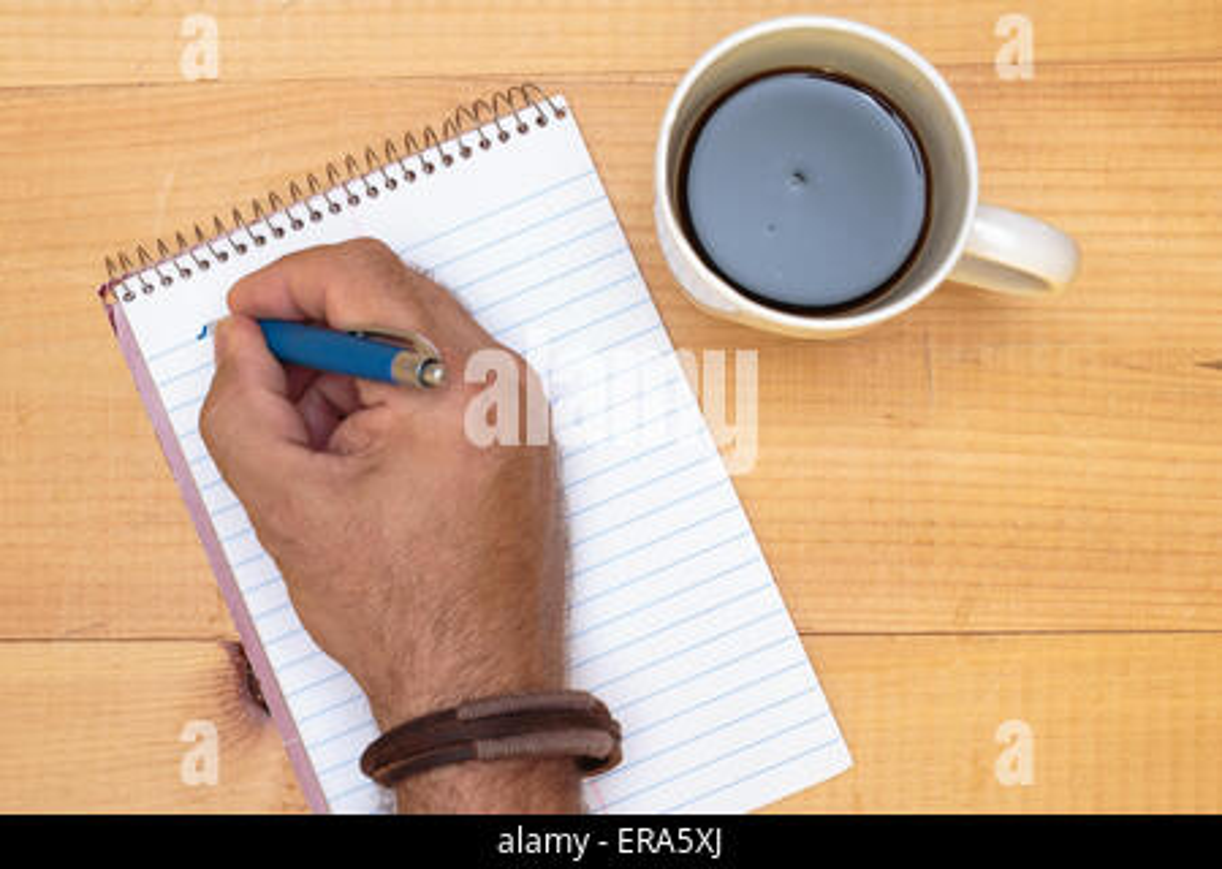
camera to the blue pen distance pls 46.4 centimeters
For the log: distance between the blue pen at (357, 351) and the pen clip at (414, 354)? 1.7 centimeters
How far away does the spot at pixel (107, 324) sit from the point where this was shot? 50.2 centimeters
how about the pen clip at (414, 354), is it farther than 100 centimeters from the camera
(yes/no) no
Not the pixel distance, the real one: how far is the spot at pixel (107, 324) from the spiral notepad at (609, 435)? 15.7 centimeters
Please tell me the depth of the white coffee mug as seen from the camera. 44.0 centimeters
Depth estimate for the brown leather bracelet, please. 45.7 centimeters
